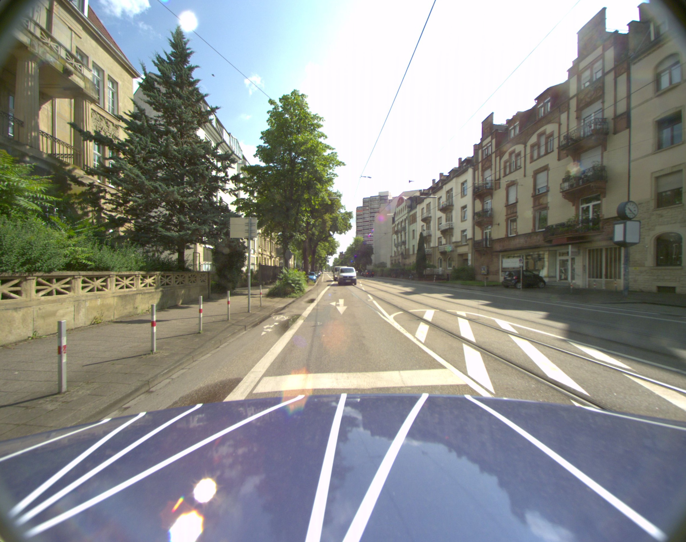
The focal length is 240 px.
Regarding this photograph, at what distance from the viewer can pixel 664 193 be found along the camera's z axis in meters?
14.4

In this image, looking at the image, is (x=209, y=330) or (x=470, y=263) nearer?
(x=209, y=330)

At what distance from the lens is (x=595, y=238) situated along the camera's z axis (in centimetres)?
1786

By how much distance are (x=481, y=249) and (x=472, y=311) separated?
23.7 meters

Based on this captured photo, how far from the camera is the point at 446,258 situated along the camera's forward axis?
39266 millimetres

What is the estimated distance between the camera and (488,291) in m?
19.7

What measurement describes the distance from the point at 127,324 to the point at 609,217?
27.5 metres

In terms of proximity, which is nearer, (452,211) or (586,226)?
(586,226)

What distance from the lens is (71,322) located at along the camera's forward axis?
5.70m

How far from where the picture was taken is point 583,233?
1846cm

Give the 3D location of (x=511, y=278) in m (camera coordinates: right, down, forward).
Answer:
(14.04, 0.43, 20.26)

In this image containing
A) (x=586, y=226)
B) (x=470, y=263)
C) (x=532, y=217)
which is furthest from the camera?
(x=470, y=263)

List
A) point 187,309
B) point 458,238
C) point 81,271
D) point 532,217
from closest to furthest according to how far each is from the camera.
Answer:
point 81,271, point 187,309, point 532,217, point 458,238

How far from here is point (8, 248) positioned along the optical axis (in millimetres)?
4686

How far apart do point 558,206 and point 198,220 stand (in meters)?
26.9

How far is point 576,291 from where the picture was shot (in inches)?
688

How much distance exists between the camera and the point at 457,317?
8.25 meters

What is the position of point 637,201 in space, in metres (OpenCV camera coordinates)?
(18.81, -4.66, 15.44)

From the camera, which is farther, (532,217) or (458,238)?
(458,238)

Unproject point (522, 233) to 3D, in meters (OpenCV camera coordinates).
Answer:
(18.13, -4.05, 24.47)

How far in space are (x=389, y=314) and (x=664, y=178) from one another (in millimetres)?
19635

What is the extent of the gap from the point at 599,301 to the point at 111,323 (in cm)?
2147

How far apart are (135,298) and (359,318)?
723 centimetres
